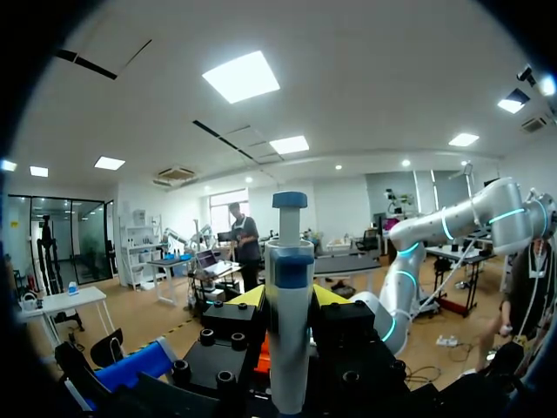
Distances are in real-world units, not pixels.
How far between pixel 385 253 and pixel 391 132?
3.159 m

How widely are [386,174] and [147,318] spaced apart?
6.548m

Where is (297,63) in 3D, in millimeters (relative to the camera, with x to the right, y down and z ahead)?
(86, -1407, 1237)

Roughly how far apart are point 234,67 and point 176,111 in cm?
97.3

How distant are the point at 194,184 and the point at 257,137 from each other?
2566 millimetres

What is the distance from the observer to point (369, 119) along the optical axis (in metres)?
2.257

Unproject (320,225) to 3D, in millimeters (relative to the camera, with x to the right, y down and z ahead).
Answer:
(933, 217, 5186)

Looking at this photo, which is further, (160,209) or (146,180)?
(160,209)

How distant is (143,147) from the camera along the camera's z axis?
2.124 meters

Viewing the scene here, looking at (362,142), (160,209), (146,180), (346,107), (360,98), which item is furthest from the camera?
(160,209)

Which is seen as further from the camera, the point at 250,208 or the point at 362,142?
the point at 250,208

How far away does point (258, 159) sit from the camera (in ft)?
12.227

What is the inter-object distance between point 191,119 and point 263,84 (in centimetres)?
106.8

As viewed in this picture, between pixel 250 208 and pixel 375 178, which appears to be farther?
pixel 250 208

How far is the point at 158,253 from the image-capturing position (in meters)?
3.890

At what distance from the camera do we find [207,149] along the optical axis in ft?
9.242

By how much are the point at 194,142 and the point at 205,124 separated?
1.807ft

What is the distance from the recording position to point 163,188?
4.414 metres

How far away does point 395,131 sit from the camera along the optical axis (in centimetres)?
251.1

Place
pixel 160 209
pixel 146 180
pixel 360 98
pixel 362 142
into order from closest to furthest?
pixel 360 98 → pixel 362 142 → pixel 146 180 → pixel 160 209

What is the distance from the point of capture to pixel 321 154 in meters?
3.667

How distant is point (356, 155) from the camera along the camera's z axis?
3.513 metres

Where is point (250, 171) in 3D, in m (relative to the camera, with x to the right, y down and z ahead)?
(-0.853, -1.074, 4.060)
